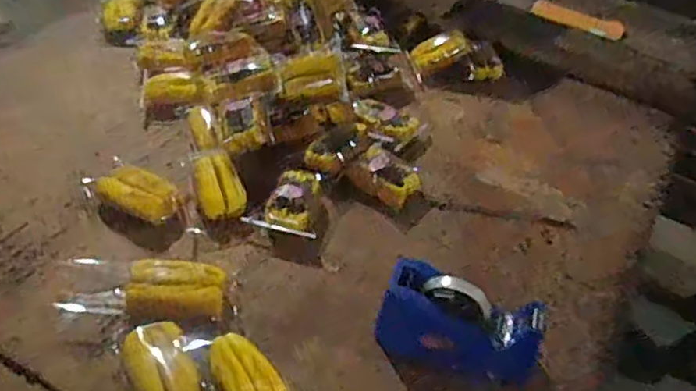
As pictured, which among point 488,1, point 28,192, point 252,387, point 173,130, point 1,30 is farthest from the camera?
point 1,30

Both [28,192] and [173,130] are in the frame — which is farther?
[173,130]

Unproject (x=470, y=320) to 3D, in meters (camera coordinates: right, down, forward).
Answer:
(0.146, 0.149, 0.736)

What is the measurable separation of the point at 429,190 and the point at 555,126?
0.301 metres

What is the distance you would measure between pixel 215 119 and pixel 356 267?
1.169 feet

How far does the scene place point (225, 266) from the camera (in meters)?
0.863

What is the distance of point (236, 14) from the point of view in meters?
1.193

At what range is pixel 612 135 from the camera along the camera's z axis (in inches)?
42.31

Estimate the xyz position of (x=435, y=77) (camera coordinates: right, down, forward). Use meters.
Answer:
(0.172, -0.231, 1.207)

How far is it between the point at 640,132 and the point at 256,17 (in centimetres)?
74.3

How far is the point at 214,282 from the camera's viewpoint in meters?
0.798

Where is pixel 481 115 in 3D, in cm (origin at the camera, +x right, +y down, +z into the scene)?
(24.7, -14.8, 114.3)

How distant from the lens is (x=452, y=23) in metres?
1.263

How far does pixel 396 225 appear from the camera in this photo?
932 mm

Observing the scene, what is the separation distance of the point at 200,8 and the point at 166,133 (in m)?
0.317

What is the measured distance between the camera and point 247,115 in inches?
37.18

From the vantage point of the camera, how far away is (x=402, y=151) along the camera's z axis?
102.4cm

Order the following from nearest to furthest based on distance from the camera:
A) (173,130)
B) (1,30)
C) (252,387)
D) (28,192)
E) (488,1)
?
(252,387)
(28,192)
(173,130)
(488,1)
(1,30)

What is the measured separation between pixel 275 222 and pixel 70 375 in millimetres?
325

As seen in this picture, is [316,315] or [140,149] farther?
[140,149]

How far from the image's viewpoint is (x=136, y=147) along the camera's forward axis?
3.325ft

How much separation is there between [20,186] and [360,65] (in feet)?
1.997

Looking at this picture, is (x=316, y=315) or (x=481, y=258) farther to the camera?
(x=481, y=258)
